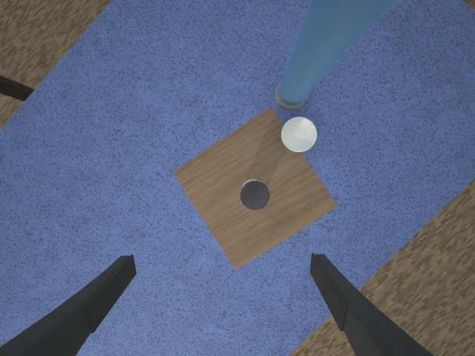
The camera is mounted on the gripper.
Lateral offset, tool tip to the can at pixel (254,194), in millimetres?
About 47 mm to the right.

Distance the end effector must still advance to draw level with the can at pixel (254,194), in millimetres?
Roughly 277 mm ahead of the tips.

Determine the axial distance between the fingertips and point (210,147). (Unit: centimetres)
43.0 cm from the fingertips.

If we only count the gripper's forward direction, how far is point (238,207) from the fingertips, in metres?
It's 0.386 m.

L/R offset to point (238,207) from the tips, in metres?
0.012 m to the right, roughly.

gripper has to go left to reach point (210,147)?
Yes.

